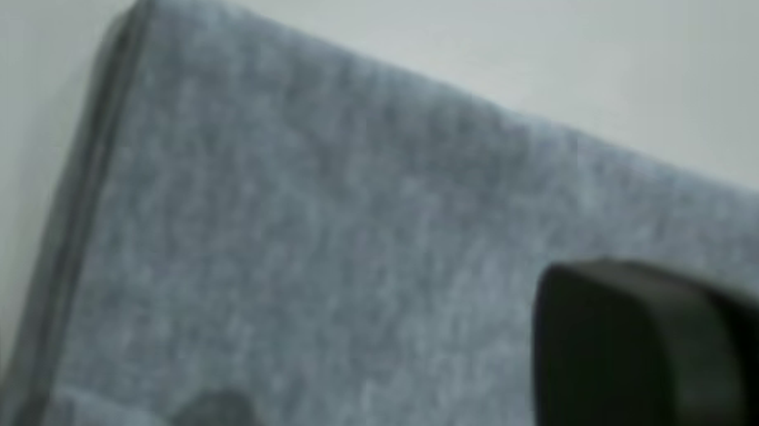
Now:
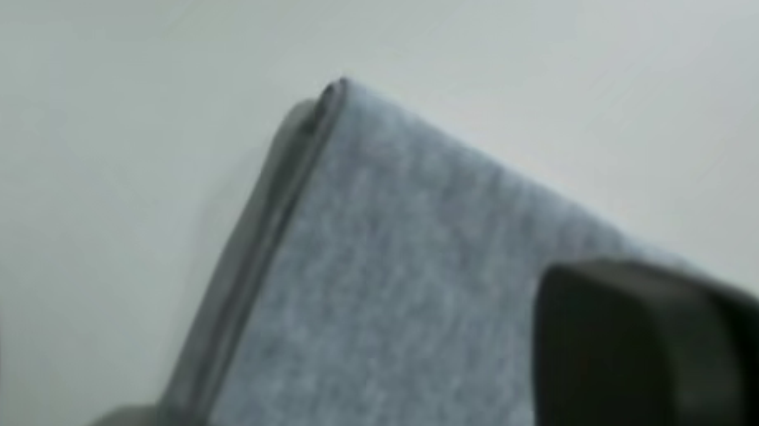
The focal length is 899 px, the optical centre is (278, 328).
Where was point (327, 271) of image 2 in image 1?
[166, 202]
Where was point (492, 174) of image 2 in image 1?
[341, 63]
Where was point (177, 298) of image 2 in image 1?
[1, 255]
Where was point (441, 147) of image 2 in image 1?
[276, 41]
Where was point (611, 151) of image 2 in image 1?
[478, 17]
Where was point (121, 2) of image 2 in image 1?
out of view
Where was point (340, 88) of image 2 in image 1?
out of view
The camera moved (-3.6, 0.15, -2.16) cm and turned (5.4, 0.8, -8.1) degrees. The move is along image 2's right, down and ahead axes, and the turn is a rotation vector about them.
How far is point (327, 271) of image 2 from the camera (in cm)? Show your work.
Match in image 1: (166, 202)
Lens distortion: small
With the camera's turn undone = (166, 202) rotated by (-5.4, -0.8, 8.1) degrees = (167, 272)
Shift in x = 167 − 327 = -160 px
Pixels from centre = 167 − 278 = -111 px
Depth = (focal length × move right − pixels from centre × move ahead) / shift = (899 × (-3.6) − (-111) × (-2.16)) / (-160) = (-3236.4 − 239.76) / (-160) = -3476.16 / (-160) = 21.7 cm
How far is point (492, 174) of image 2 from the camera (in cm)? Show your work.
Match in image 1: (341, 63)
Lens distortion: small
With the camera's turn undone = (341, 63) rotated by (-5.4, -0.8, 8.1) degrees = (357, 163)
Shift in x = 357 − 492 = -135 px
Pixels from centre = 357 − 278 = 79 px
Depth = (focal length × move right − pixels from centre × move ahead) / shift = (899 × (-3.6) − 79 × (-2.16)) / (-135) = (-3236.4 − (-170.64)) / (-135) = -3065.76 / (-135) = 22.7 cm
